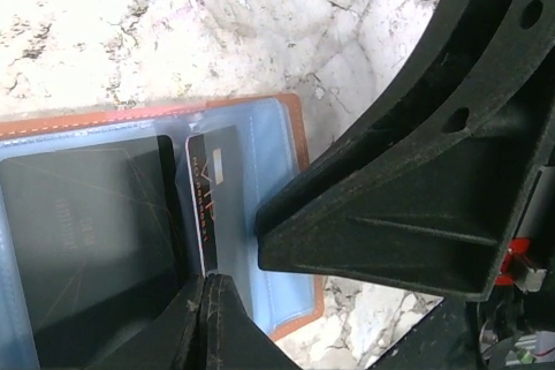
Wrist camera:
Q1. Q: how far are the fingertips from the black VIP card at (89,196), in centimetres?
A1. roughly 4.3 centimetres

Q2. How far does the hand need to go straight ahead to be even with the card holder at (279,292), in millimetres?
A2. roughly 30 millimetres

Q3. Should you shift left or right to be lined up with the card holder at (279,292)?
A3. right

